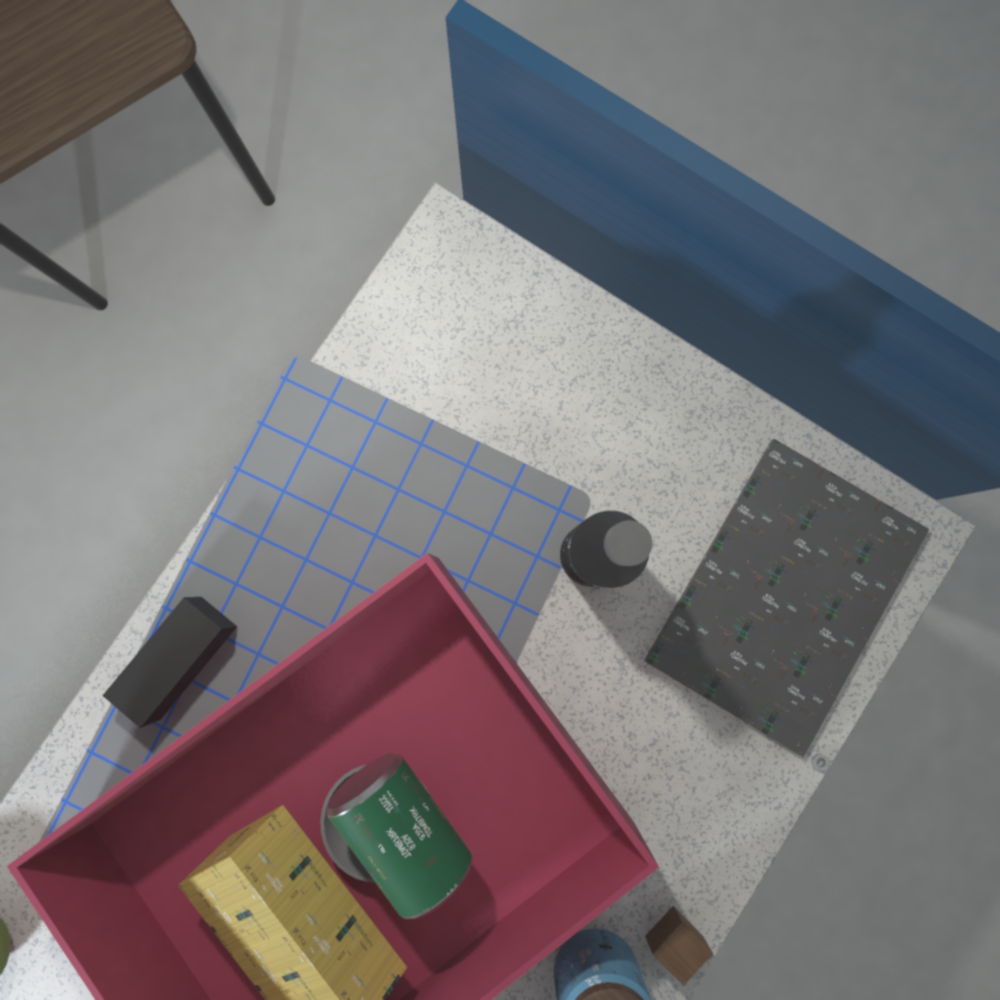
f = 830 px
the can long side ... 4.8 inches
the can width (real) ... 2.8 inches
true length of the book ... 9.5 inches
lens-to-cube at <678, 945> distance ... 27.8 inches
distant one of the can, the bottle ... The can
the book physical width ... 6.6 inches
